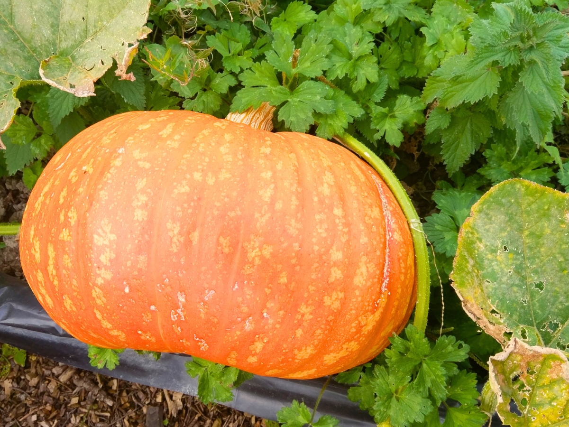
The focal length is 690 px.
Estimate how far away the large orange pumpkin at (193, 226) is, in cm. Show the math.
Edge pixels: (21, 218), (417, 288)
Real span ≈ 33.5 cm
Span in the image = √((417 − 21)² + (288 − 218)²) = 402 px
Distance = focal length × real span ÷ span in the image = 690 × 33.5 ÷ 402 = 57.5 cm
